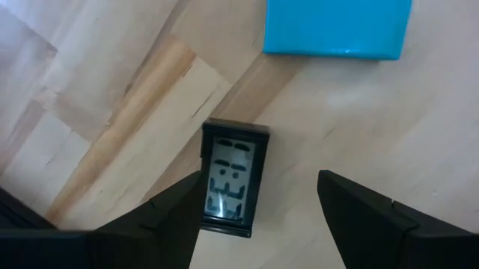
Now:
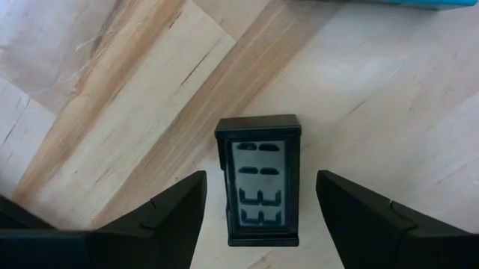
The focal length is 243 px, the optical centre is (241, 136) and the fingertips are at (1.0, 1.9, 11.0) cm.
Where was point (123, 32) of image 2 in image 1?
[148, 80]
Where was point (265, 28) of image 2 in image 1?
[253, 76]
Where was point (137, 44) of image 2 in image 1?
[158, 88]
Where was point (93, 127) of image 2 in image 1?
[119, 153]
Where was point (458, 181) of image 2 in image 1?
[422, 192]
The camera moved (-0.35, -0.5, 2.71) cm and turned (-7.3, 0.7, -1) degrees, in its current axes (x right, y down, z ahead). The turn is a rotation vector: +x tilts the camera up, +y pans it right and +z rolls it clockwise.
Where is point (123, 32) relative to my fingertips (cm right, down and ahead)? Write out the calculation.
Match in image 1: (148, 80)
Lens distortion: small
Without the rotation = (148, 80) rotated by (7.3, -0.7, 1) degrees = (142, 44)
Shift in x = 142 − 123 = 19 px
Pixels from centre = 142 − 241 = -99 px
Depth = (focal length × move right − pixels from centre × move ahead) ÷ shift = (243 × (-0.35) − (-99) × 2.71) ÷ 19 = (-85.05 − (-268.29)) ÷ 19 = 183.24 ÷ 19 = 9.6 cm
Right of the camera = (x − centre x) × depth ÷ focal length = (123 − 241) × 9.6 ÷ 243 = -4.7 cm
Down from the camera = (y − centre y) × depth ÷ focal length = (32 − 136) × 9.6 ÷ 243 = -4.1 cm
Offset = (right, down, depth) − fingertips = (-4.7, -4.1, 9.6) − (1.0, 1.9, 11.0) = (-5.7, -6.0, -1.4) cm
Would closing now pinch that exact spot? no
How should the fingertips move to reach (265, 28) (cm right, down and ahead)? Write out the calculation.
Match in image 1: (253, 76)
Lens distortion: small
Without the rotation = (253, 76) rotated by (7.3, -0.7, 1) degrees = (252, 42)
Shift in y = 42 − 28 = 14 px
Pixels from centre = 42 − 136 = -94 px
Depth = (focal length × move down − pixels from centre × move ahead) ÷ shift = (243 × (-0.5) − (-94) × 2.71) ÷ 14 = (-121.5 − (-254.74)) ÷ 14 = 133.24 ÷ 14 = 9.5 cm
Right of the camera = (x − centre x) × depth ÷ focal length = (265 − 241) × 9.5 ÷ 243 = 0.9 cm
Down from the camera = (y − centre y) × depth ÷ focal length = (28 − 136) × 9.5 ÷ 243 = -4.2 cm
Offset = (right, down, depth) − fingertips = (0.9, -4.2, 9.5) − (1.0, 1.9, 11.0) = (-0.1, -6.1, -1.5) cm
Would closing now pinch that exact spot? no
